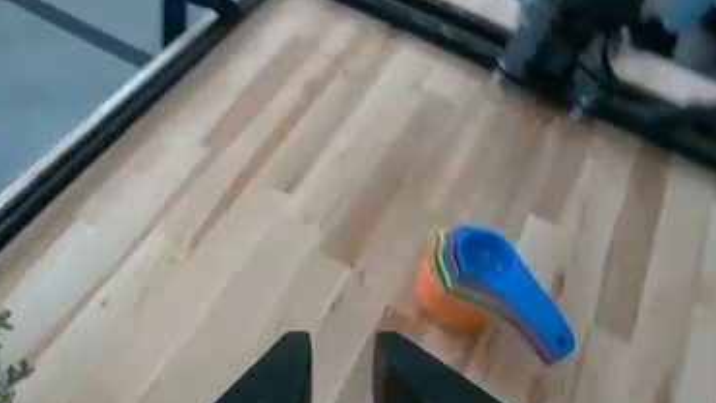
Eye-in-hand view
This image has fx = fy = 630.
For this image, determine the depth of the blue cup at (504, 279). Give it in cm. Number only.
53.8
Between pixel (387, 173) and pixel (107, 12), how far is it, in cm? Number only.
171.2
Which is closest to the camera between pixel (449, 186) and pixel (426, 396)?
pixel (426, 396)
